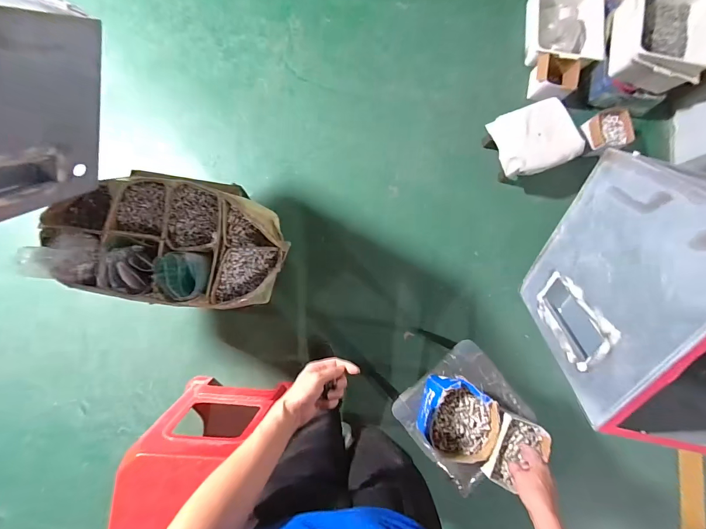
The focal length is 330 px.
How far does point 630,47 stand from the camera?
121.3 cm

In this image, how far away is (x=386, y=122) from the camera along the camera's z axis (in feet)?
4.273

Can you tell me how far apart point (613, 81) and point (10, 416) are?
249.1 cm

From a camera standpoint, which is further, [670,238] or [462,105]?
[462,105]

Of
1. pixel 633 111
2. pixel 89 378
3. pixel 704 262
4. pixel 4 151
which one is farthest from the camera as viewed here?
pixel 633 111

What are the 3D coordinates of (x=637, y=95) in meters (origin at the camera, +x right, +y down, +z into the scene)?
(1.120, -0.667, 1.314)

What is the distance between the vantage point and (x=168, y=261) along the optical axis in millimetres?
740

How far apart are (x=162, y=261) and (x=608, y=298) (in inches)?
32.44

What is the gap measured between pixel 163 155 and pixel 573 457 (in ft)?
6.487

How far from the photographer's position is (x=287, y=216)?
1.266 meters

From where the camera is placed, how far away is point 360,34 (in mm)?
1396

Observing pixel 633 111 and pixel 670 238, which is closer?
pixel 670 238

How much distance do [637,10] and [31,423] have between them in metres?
2.591

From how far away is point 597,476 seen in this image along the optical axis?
1.313m

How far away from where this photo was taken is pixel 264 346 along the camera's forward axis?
3.995 feet

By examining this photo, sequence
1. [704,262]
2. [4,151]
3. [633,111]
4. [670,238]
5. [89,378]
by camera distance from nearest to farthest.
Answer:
[704,262] < [670,238] < [4,151] < [89,378] < [633,111]

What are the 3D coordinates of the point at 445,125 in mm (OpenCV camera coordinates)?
(355, -536, 1288)

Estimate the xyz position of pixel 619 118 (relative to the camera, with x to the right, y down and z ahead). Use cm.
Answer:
(105.3, -57.9, 131.9)

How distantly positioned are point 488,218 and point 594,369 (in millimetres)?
879

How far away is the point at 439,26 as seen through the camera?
4.626 feet

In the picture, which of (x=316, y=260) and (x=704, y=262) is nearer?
(x=704, y=262)

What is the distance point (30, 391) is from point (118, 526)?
787mm

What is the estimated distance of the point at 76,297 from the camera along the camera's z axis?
1.129 meters
